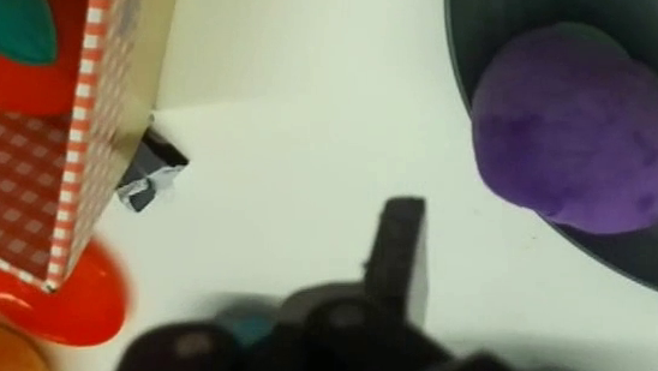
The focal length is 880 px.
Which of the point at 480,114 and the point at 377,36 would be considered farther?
the point at 377,36

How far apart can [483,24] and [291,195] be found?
16.0 cm

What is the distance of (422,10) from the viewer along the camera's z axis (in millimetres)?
359

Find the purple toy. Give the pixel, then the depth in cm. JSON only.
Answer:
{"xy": [580, 132], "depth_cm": 28.5}

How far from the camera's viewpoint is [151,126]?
0.455m

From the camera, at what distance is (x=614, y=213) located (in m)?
0.295

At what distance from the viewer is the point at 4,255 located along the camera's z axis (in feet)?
1.279

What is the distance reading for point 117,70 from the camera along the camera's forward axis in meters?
0.334

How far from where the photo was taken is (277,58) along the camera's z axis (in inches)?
15.78

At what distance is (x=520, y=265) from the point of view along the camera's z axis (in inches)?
16.52

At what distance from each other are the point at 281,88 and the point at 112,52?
10.6 cm

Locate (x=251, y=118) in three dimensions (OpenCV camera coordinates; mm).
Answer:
(-35, -32, 428)

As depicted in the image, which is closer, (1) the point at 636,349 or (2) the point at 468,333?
(1) the point at 636,349

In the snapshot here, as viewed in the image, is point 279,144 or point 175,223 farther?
point 175,223

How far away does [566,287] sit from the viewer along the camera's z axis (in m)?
0.416

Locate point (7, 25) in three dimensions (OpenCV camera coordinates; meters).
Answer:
(-0.113, -0.058, 0.339)

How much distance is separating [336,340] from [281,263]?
0.366 m

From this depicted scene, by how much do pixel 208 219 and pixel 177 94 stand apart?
7.6 centimetres
